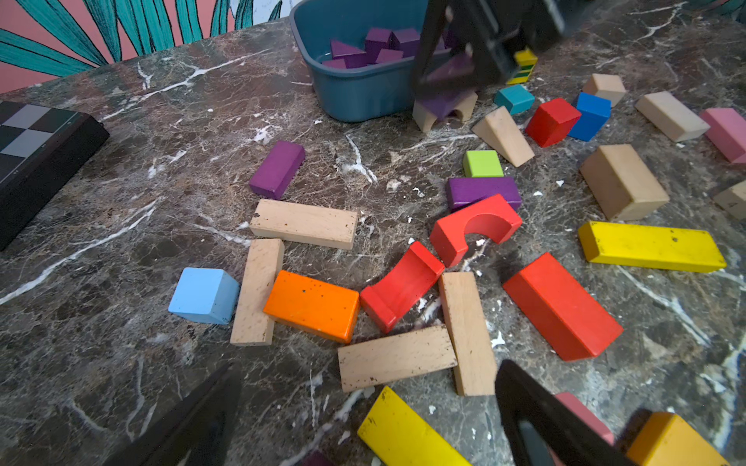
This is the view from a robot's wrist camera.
In which horizontal direction must the light blue cube at 204,294 be translated to be centred in the frame? Right.
Moving the orange block at 312,304 horizontally to reach the long yellow bar at 652,246: right or left? Right.
How must the orange block at 312,304 translate in the camera frame (left/right, up/down, forward/back) to arrive where the tan bar at 258,291 is? Answer in mm. Left by 44 mm, up by 3 mm and forward by 20 mm.
are my fingertips right of the green cube at 482,163? Nope.
which way does the orange block at 312,304 move in the image to get to the green cube at 482,163, up or down? Up.
